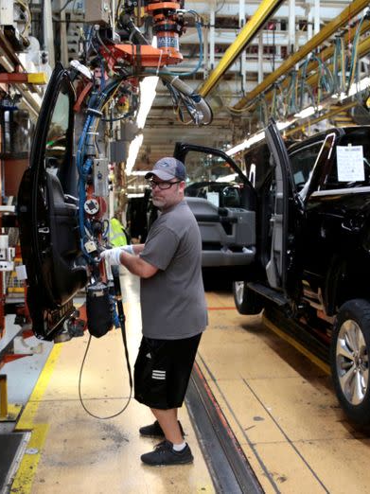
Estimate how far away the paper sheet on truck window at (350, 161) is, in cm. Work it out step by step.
Opposite edges: (350, 144), (350, 183)
True size ≈ 29.8 cm
Size in the image = 183 − 144 = 39 px
Focal length ≈ 530 px
Depth = focal length × true size / size in the image = 530 × 29.8 / 39 = 405.0 cm
